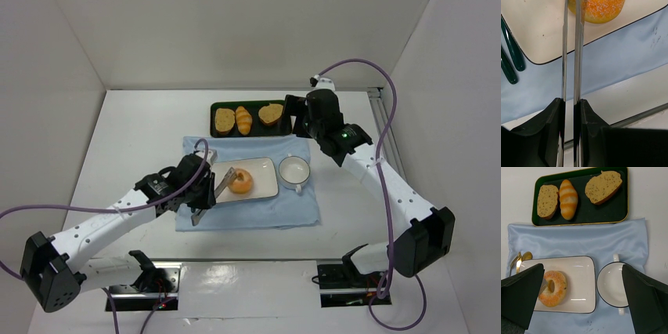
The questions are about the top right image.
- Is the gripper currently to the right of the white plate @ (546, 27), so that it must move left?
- Yep
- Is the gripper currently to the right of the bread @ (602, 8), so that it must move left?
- Nope
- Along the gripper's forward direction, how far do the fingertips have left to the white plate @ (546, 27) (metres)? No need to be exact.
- Approx. 0.13 m
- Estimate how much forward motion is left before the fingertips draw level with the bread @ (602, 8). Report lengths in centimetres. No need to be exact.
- Approx. 12 cm
